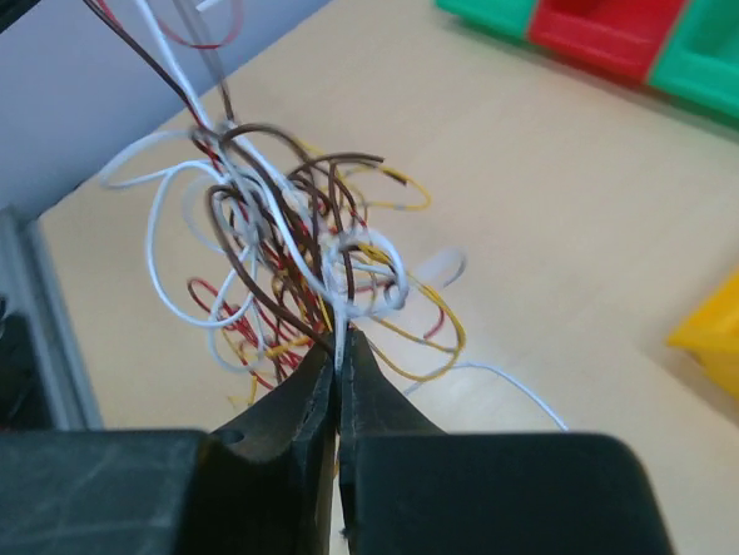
Which is further into the scene, the surface at 658,361 or the surface at 154,269? the surface at 154,269
How much distance separates the camera from the surface at 408,188? Measure in millimeters. 428 mm
farther from camera: the surface at 629,539 than the surface at 462,340? no
distance camera the surface at 674,241
Measure in millimeters. 338 mm
How far back from the lens is the surface at 326,94? Measure in millimeters. 524 mm
Let me check the distance from the surface at 462,340 to the surface at 674,241. Measure in millimeters. 159 mm
